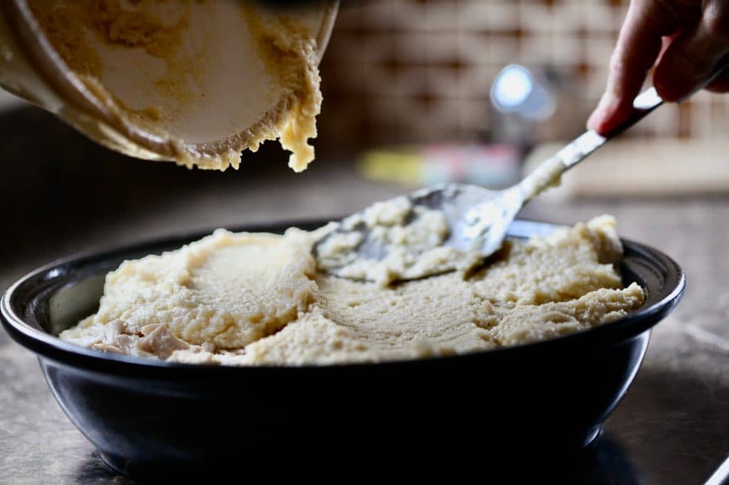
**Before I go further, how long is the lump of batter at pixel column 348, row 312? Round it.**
24 cm

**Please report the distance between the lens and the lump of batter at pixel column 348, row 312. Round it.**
55 cm

